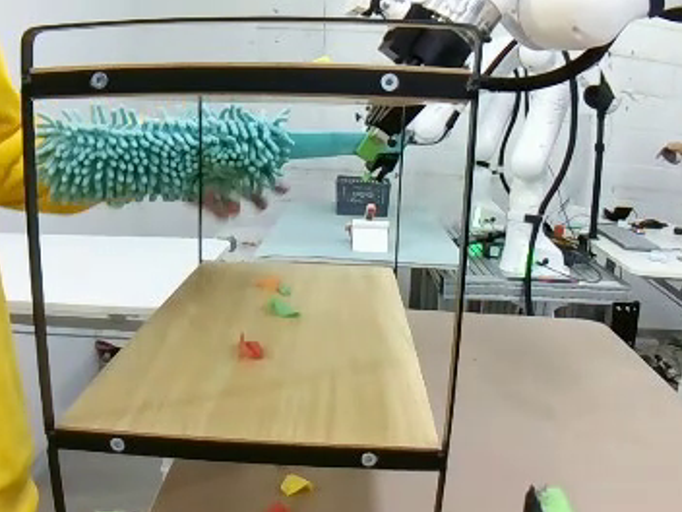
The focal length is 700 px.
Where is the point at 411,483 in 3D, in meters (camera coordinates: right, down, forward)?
(0.066, 0.202, 0.605)

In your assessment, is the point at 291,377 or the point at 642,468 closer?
the point at 291,377

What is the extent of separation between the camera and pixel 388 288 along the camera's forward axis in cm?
64.1

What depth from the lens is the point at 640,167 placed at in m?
3.712

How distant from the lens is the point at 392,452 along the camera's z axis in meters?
0.334

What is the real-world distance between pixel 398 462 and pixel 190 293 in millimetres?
309

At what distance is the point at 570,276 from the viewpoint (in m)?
2.109

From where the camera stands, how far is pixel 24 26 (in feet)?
6.901

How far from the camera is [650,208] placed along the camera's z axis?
3.748 metres

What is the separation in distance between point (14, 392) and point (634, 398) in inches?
27.71

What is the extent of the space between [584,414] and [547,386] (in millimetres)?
80

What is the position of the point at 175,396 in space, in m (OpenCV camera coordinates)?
(-0.092, 0.078, 0.379)

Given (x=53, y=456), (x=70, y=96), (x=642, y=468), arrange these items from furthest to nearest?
(x=642, y=468) > (x=53, y=456) > (x=70, y=96)

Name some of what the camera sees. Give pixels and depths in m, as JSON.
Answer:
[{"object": "shelf", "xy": [293, 392], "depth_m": 0.393}]

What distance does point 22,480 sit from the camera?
592mm

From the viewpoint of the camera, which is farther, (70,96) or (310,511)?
(310,511)

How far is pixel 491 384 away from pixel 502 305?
138.9cm

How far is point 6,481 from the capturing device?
0.553 meters
